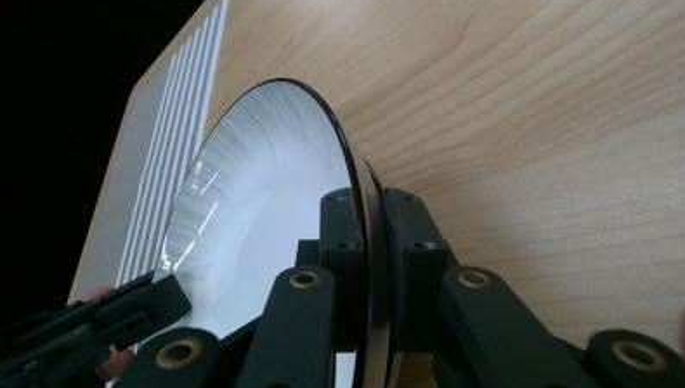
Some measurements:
Figure out whether the point at (619, 122) or the point at (481, 193) is nearer the camera.
The point at (619, 122).

Figure out whether the point at (257, 151) or the point at (430, 324) is nearer the camera.
The point at (430, 324).

Figure out whether the point at (552, 222) or the point at (311, 113) is nearer the camera.
The point at (552, 222).

Please estimate how far the point at (619, 122) lies from the point at (481, 193).
0.050 m.

How far from the camera would you say the point at (630, 63) is?
0.127 m.

In the actual world, the point at (257, 151) is how far from the point at (311, 113)?
0.050 m.

